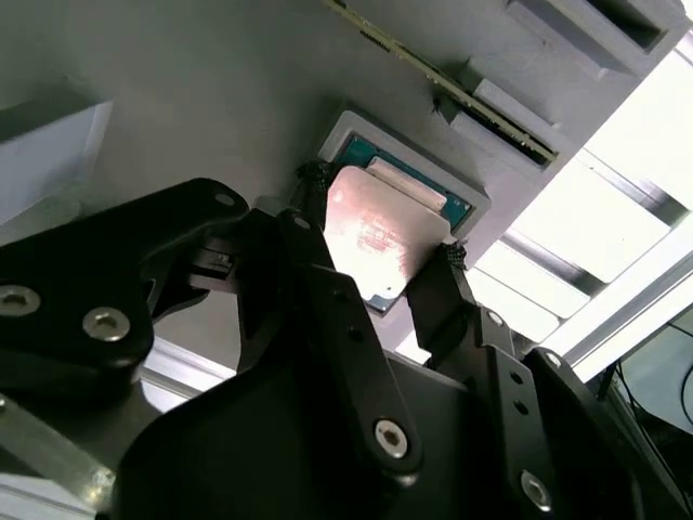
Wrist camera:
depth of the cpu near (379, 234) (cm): 14.4
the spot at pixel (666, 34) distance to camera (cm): 10.4
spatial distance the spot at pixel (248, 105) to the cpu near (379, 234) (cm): 6.0
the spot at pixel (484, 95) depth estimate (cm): 11.3
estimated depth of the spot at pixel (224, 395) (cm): 6.6
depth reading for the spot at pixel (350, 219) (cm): 14.1
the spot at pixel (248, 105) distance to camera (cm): 14.0
